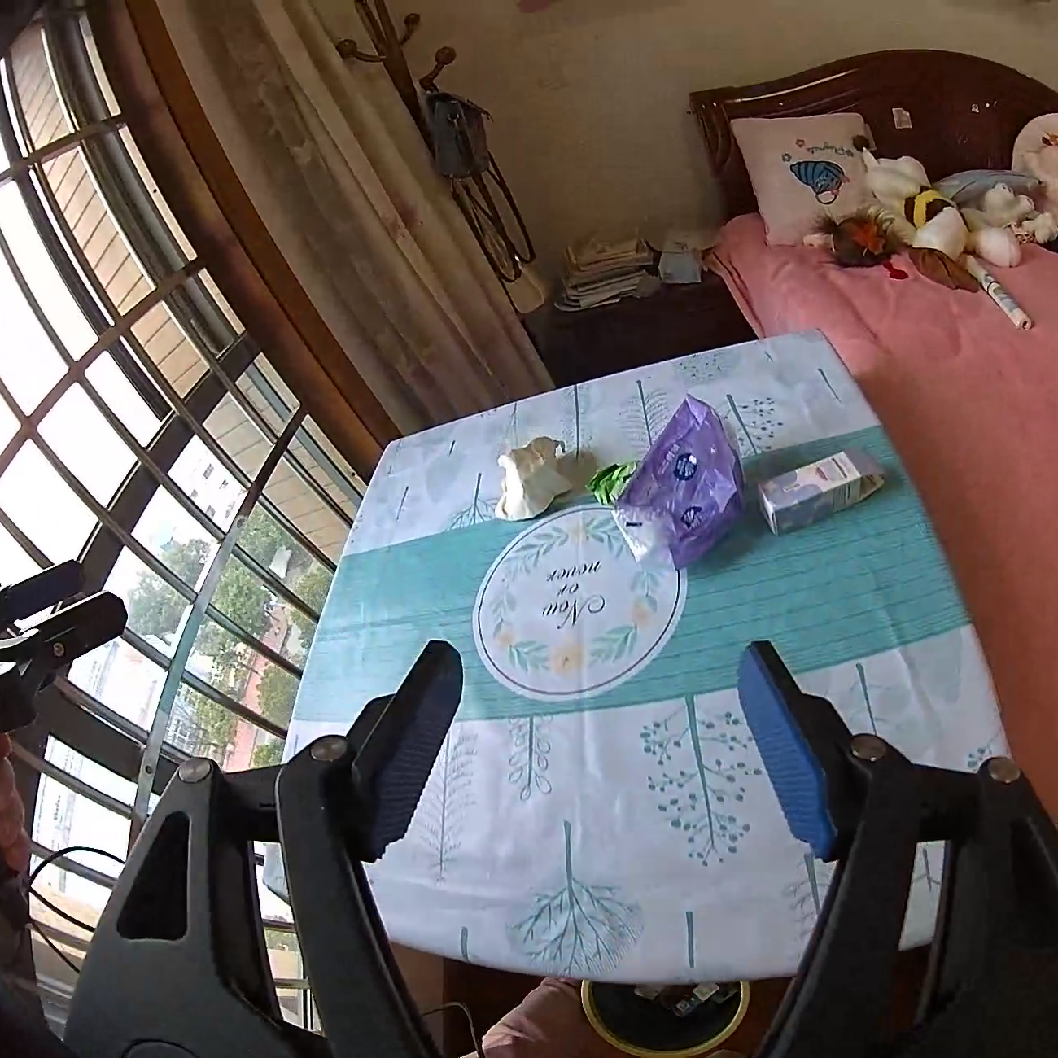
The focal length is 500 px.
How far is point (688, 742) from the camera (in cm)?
33.7
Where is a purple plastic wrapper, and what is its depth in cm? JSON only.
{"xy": [679, 501], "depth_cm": 42.9}
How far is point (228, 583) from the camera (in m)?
0.65
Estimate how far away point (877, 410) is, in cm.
64.9
